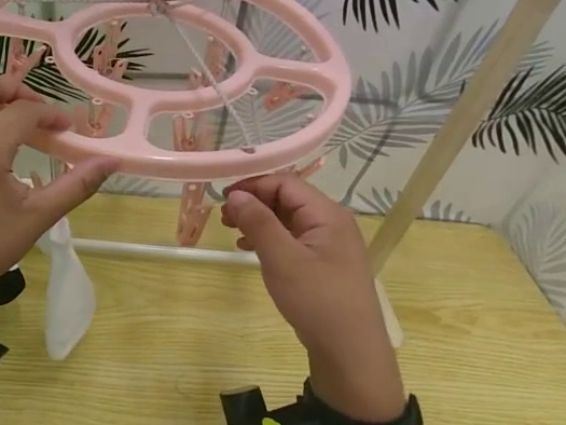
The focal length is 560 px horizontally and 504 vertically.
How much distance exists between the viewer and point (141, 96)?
35.5 cm

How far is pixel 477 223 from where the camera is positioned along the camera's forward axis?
82.8cm

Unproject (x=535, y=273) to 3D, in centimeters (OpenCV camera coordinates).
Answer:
(29.2, 8.0, 76.6)

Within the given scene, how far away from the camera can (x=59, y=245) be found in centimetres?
36.5

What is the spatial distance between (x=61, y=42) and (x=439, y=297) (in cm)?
52.0

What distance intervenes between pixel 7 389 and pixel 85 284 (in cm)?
13.6

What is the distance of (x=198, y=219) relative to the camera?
1.261ft

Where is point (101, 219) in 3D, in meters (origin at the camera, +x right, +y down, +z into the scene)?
(-0.226, 0.010, 0.677)

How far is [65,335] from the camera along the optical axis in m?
0.43

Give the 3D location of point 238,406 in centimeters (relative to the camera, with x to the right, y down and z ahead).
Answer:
(-2.9, 13.8, 36.4)

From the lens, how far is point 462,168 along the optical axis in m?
0.78

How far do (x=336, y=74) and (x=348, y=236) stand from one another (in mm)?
155

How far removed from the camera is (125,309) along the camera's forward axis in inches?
22.00

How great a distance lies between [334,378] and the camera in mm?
329

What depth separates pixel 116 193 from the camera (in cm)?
69.8
